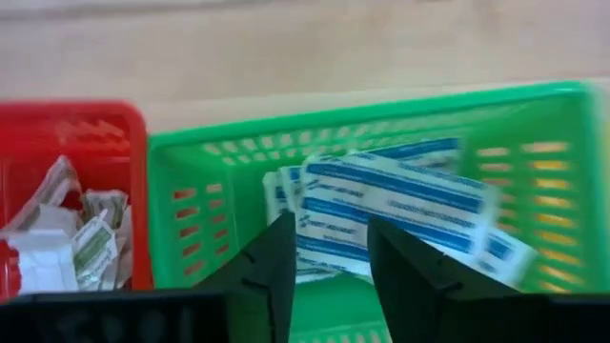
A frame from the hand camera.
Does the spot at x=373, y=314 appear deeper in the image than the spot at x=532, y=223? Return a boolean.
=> True
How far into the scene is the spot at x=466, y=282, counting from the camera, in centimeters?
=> ~6.2 cm
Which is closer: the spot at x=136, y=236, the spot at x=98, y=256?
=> The spot at x=136, y=236
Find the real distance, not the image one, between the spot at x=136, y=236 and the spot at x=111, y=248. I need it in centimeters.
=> ~3.2 cm
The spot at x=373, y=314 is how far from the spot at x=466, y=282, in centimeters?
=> ~10.2 cm
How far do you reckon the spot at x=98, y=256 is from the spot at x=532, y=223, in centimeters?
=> ~18.0 cm
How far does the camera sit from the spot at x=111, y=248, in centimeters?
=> ~11.9 cm
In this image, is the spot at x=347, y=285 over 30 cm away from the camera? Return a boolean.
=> False
